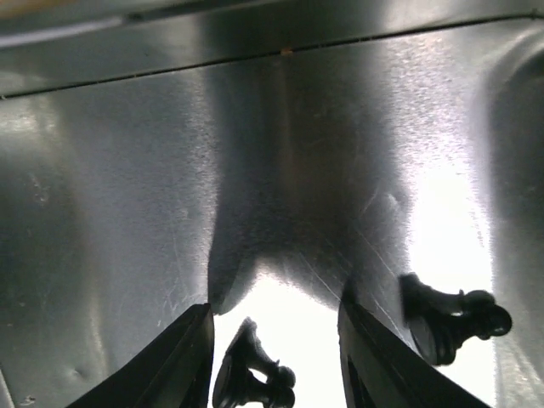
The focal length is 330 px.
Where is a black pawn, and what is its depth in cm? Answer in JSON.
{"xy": [439, 333], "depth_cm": 9.2}
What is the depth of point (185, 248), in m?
0.100
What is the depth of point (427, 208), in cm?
8.9
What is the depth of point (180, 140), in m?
0.092
